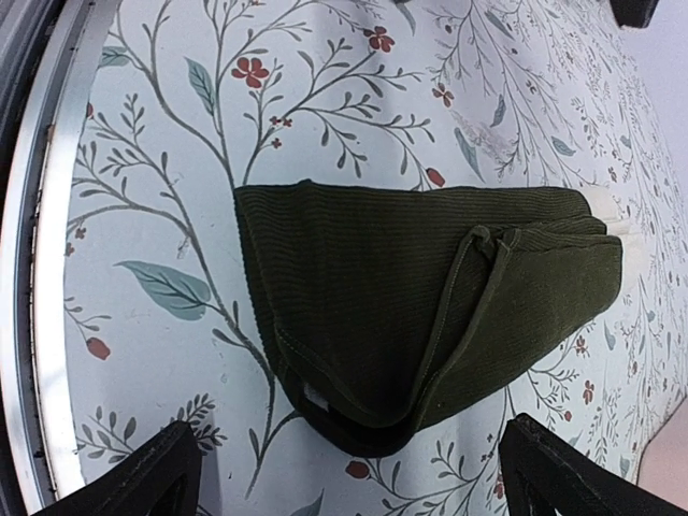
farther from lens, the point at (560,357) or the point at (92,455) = point at (560,357)
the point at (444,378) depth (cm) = 13.6
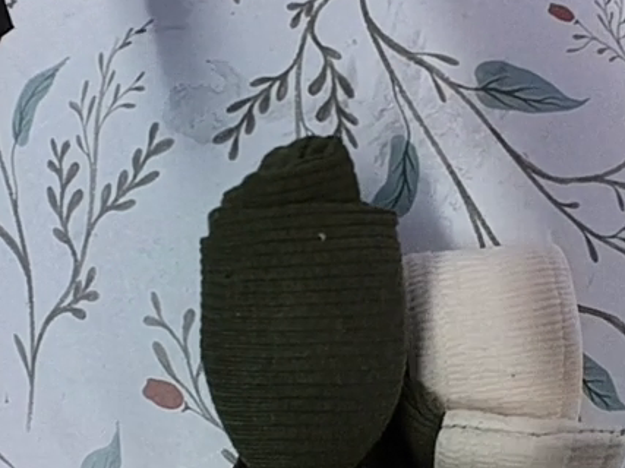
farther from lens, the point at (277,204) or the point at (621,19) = point at (621,19)
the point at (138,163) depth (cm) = 12.2
